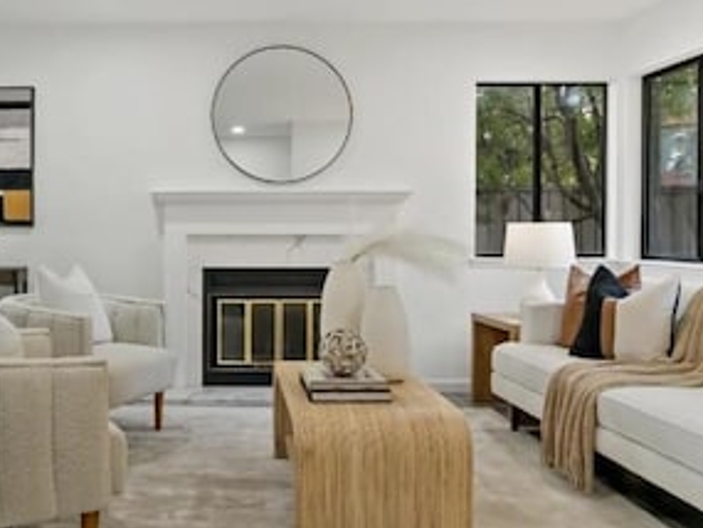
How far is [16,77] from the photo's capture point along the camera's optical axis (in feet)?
17.2

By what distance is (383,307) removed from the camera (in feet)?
11.3

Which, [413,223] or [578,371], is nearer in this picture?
[578,371]

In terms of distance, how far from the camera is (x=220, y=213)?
5360 mm

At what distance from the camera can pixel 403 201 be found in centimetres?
562

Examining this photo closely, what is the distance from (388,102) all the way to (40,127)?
2.40 metres

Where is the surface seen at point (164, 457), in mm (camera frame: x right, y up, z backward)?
(-890, -914, -3754)

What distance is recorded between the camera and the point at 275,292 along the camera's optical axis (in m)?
5.49

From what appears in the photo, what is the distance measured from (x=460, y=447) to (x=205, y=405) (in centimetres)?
253

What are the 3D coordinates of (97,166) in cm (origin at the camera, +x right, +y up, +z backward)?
(-175, 67, -538)

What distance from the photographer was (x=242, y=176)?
5544 millimetres

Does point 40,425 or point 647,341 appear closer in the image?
point 40,425

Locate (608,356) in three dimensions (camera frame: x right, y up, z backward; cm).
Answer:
(121, -45, -435)

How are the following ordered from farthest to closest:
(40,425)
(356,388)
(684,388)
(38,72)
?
(38,72), (684,388), (356,388), (40,425)

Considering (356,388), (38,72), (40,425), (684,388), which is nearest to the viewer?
(40,425)

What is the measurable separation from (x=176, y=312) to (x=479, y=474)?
2.35m

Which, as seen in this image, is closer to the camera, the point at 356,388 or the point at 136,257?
the point at 356,388

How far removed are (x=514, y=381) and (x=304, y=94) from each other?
2.38 metres

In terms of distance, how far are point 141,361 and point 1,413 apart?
1.92 m

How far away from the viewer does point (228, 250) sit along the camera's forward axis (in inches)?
212

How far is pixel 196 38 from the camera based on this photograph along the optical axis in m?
5.46

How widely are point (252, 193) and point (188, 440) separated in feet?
6.13

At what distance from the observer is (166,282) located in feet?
17.4
